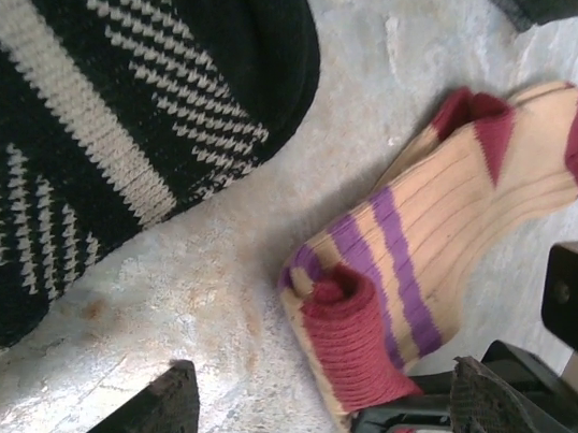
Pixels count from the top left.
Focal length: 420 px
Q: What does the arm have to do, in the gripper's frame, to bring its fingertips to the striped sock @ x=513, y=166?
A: Getting the fingertips onto the striped sock @ x=513, y=166 requires moving 0.102 m to the right, 0.003 m up and 0.150 m forward.
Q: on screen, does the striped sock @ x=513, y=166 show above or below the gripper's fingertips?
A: In the image, the striped sock @ x=513, y=166 is above the gripper's fingertips.
